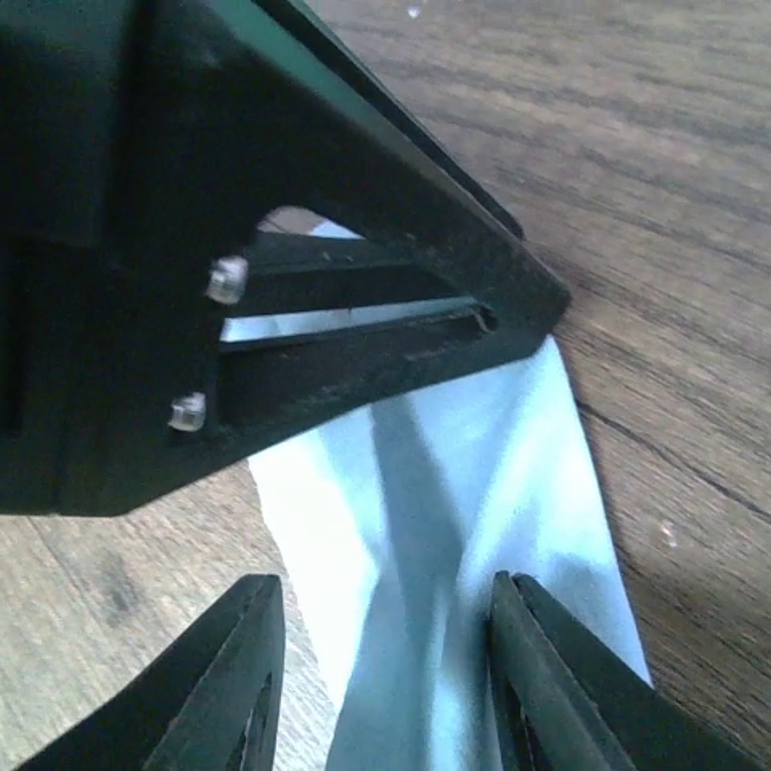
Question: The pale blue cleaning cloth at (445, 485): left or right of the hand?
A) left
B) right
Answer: B

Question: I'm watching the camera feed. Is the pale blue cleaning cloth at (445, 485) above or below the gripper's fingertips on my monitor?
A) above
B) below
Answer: A

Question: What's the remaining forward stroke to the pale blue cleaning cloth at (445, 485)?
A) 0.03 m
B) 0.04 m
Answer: A

